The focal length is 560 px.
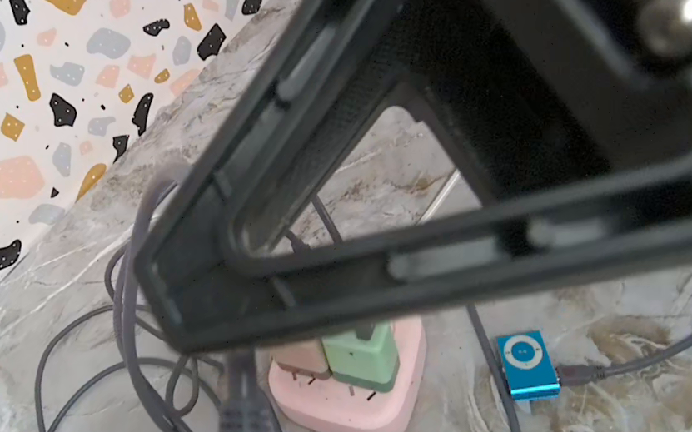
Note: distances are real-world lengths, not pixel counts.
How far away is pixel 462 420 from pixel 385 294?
0.350m

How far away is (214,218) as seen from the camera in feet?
0.240

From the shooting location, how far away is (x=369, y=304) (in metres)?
0.068

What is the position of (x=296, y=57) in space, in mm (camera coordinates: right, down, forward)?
(-7, -20, 73)

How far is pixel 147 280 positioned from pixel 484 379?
36.7cm

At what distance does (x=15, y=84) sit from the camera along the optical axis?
567 mm

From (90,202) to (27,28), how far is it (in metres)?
0.198

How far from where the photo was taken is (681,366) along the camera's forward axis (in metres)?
0.392

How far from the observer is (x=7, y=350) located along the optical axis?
50.8cm

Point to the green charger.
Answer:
(360, 358)

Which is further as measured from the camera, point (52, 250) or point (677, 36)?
point (52, 250)

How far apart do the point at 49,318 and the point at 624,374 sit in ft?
1.583

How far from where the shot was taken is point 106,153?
2.249 feet

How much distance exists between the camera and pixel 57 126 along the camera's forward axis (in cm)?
62.1

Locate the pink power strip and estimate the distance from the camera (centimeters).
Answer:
(351, 416), 37.3 centimeters

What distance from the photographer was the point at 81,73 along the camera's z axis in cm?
63.1

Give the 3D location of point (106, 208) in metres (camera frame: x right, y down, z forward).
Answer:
(-0.280, -0.008, 0.612)
